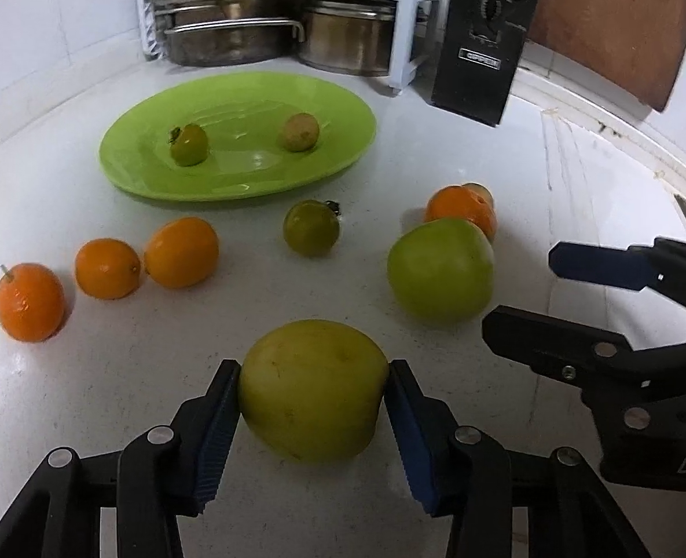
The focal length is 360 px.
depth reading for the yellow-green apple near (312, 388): 9 cm
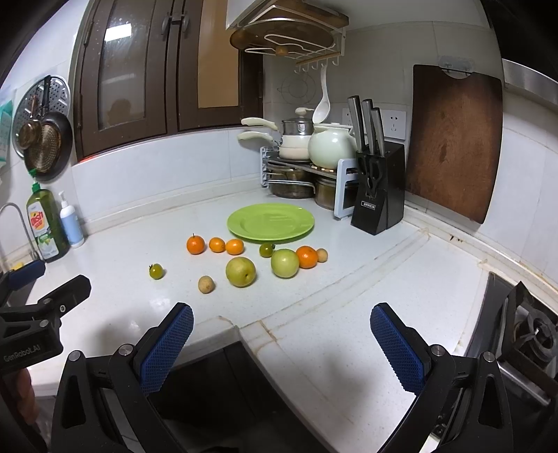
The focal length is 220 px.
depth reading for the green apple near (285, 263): 35 cm
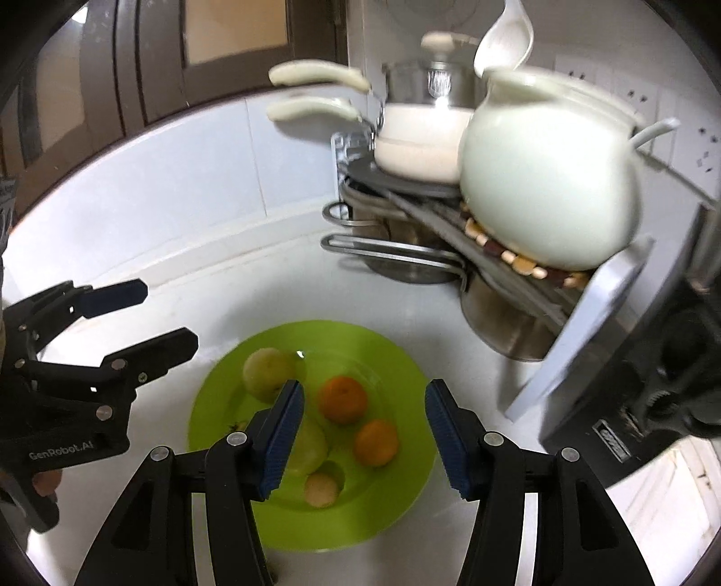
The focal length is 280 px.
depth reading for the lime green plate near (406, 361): 25 cm
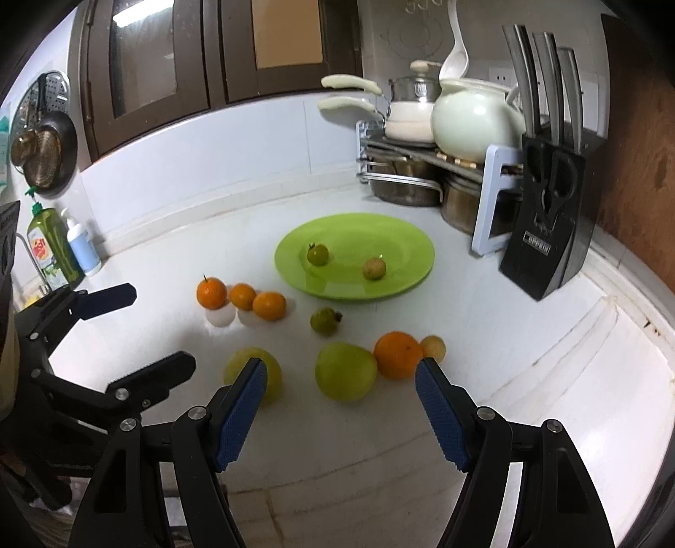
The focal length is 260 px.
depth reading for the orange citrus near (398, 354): 20 cm
